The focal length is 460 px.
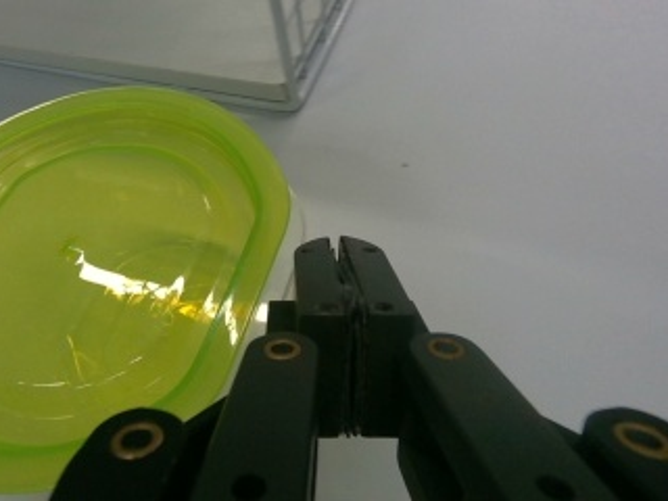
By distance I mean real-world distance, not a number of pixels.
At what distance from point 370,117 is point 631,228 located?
10.5 centimetres

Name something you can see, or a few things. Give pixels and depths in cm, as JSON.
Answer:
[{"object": "lime-green translucent container", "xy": [74, 282], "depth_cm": 16.6}]

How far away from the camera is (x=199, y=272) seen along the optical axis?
162mm

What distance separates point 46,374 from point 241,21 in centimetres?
17.5

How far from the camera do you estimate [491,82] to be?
0.202 metres

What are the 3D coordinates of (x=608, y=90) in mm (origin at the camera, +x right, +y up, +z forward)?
(112, 65, 195)

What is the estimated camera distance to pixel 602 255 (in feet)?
0.528

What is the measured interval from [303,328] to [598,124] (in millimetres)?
167

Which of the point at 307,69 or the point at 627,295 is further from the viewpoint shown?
the point at 307,69

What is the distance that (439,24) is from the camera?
22.2 cm

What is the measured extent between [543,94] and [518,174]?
0.141 feet

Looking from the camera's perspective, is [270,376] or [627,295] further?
[627,295]

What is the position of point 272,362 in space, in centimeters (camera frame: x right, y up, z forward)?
(-1.0, -1.7, 6.9)

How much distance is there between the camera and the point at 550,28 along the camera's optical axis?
8.42 inches

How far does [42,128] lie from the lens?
0.628 ft

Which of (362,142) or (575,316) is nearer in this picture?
(575,316)

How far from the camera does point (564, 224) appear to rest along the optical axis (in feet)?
0.551

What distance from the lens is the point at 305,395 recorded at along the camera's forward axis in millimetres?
62
